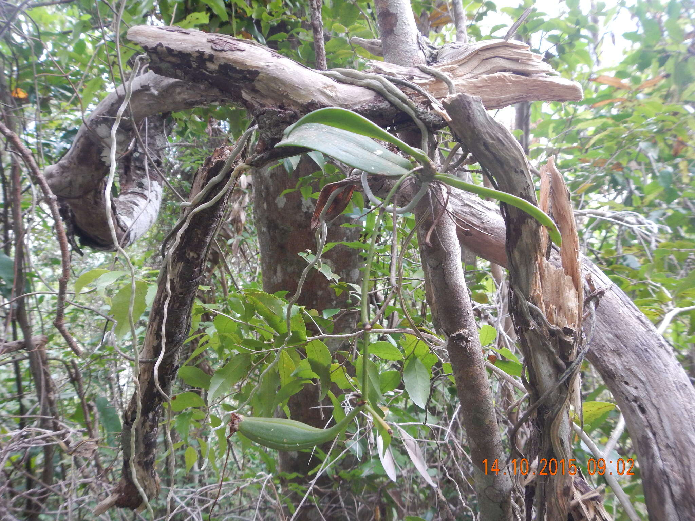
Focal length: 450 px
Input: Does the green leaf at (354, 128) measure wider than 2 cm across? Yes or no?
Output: yes
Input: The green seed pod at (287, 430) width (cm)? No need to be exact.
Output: Something like 3 cm.
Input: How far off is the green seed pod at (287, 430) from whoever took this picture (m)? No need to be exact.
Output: The green seed pod at (287, 430) sits about 0.43 m away.
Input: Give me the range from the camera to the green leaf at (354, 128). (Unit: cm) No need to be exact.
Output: Approximately 41 cm.
